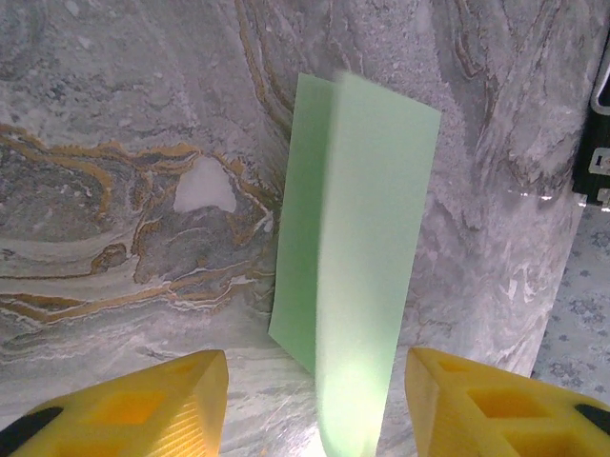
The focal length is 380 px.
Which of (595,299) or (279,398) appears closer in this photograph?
(279,398)

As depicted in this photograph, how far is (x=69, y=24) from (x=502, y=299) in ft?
1.281

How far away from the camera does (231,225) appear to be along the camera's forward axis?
0.126 metres

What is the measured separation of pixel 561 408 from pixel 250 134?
105 mm

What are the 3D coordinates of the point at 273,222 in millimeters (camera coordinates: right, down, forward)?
(-14, -3, 139)

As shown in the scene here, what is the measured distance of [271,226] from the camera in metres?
0.138

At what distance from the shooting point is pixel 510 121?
0.265 m

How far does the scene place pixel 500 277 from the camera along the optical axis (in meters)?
0.344

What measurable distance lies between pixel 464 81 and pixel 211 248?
0.170m

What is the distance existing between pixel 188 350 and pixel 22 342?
0.048 meters

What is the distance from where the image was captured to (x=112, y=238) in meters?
0.101

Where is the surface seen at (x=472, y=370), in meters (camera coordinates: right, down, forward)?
(0.033, 0.029, 0.076)

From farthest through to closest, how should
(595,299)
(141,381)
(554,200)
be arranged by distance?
(595,299) → (554,200) → (141,381)

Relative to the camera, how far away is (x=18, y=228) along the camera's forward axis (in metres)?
0.086

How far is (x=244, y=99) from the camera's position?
11.7 cm

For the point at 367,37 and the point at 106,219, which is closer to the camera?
the point at 106,219

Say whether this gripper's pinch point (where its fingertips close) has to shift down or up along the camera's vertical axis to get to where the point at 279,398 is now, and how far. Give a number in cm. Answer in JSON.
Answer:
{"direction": "down", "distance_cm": 4.2}

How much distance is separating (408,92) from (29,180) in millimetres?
151

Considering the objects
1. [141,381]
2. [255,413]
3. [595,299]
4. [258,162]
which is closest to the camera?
[141,381]

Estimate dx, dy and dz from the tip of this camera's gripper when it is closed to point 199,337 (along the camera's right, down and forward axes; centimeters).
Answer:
(-3.9, 0.3, 3.7)

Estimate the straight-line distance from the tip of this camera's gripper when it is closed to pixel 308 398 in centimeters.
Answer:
10.3

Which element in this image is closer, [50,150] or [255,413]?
[50,150]

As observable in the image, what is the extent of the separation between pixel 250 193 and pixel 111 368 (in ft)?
0.225

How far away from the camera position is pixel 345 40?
139 millimetres

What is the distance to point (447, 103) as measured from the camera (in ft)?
0.656

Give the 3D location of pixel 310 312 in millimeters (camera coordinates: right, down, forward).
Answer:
(0, 33, 146)

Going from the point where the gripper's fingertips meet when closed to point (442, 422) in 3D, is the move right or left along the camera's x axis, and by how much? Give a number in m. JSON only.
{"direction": "right", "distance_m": 0.023}
